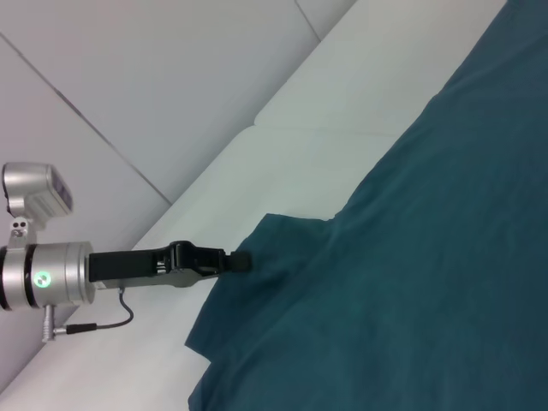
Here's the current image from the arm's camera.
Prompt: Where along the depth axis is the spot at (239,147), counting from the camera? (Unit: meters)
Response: 0.788 m

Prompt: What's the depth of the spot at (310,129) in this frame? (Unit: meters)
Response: 0.692 m

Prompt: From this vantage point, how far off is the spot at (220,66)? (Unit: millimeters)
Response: 797 mm

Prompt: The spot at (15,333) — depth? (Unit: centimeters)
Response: 71.8 cm

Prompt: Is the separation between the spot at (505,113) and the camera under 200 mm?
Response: Nope

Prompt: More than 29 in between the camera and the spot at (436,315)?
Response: Nope

